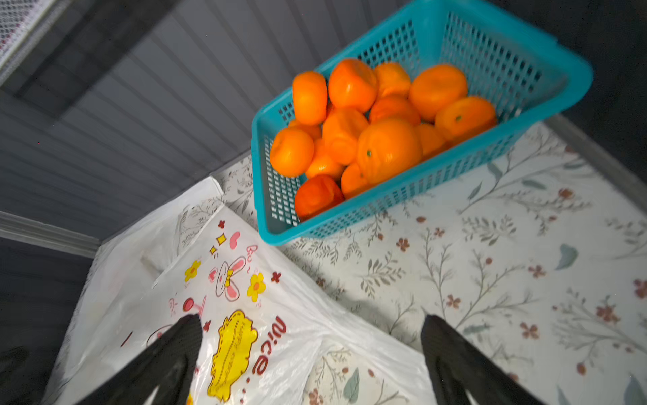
Assuming the fingertips can cover 0.3 m in a straight line, is the bunny-printed bag located at column 273, row 322 close enough for them to reach?
A. Yes
B. No
Answer: A
robot gripper, reach the orange located at column 439, row 86: which vertical image direction?
A. up
B. down
Answer: A
Which side should the teal basket located at column 524, row 72 be moved toward, right or left in this photo, to come in line with the gripper?
A. left
B. right
Answer: A
Toward the teal basket located at column 524, row 72 in the image: is the bunny-printed bag located at column 273, row 322 moved up or down?
A. down
B. up
Answer: B
Getting the bunny-printed bag located at column 273, row 322 to the orange located at column 439, row 86 means moving it which way on screen, right or left?
A. right
B. left
Answer: A
